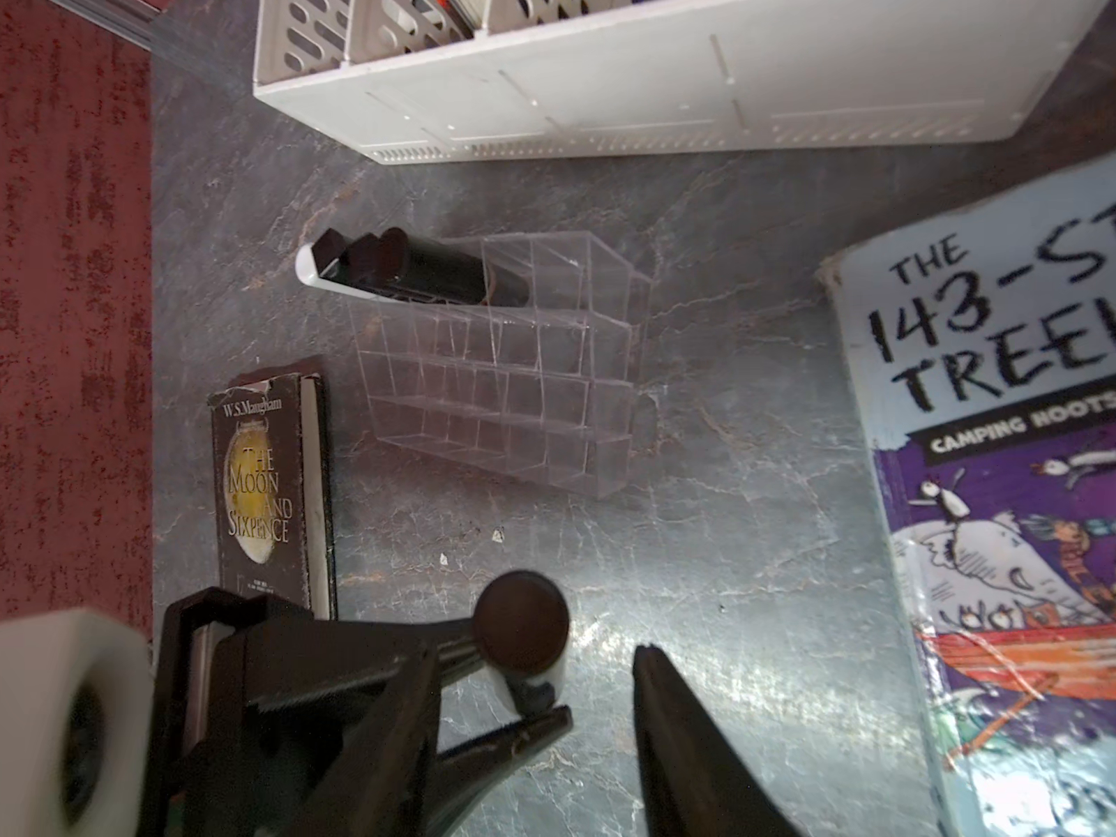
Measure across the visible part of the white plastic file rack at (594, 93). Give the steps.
Actual span ~ 32.8 cm
Opposite edges: (252, 82), (1052, 82)
Span in pixels = 1052 - 252 = 800 px
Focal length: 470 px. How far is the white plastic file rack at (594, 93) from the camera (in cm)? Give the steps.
Depth = focal length * actual span / span in pixels = 470 * 32.8 / 800 = 19.3 cm
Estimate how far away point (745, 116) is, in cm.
17.7
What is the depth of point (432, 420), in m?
0.306
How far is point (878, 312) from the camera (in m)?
0.162
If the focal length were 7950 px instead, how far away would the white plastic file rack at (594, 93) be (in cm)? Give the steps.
Depth = focal length * actual span / span in pixels = 7950 * 32.8 / 800 = 325.9 cm
